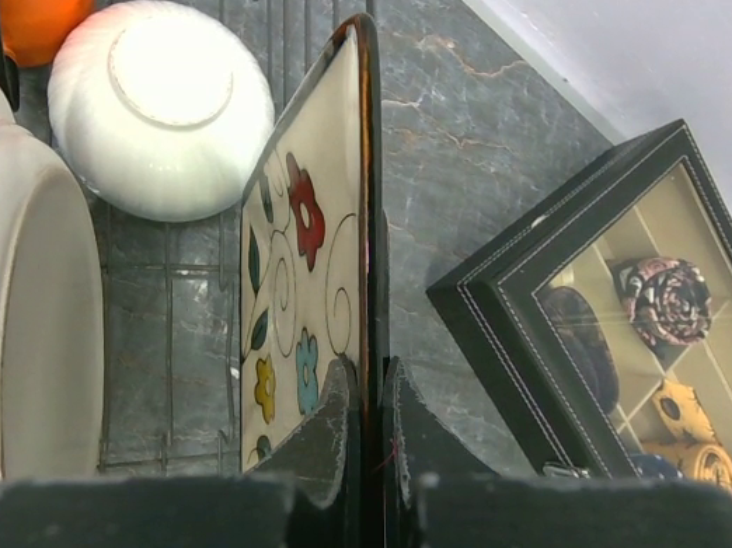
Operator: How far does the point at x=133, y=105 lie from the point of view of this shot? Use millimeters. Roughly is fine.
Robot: 257 millimeters
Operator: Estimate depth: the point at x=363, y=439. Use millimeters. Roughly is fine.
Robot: 91 millimeters
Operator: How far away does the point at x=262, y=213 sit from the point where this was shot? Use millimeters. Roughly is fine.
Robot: 249 millimeters
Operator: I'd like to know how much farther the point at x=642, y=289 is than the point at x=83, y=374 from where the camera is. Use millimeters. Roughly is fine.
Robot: 169 millimeters
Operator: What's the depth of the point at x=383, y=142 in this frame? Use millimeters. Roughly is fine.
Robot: 411 millimeters
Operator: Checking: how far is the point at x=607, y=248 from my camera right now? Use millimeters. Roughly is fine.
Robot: 393 millimeters
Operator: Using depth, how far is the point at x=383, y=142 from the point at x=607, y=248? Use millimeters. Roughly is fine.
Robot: 182 millimeters
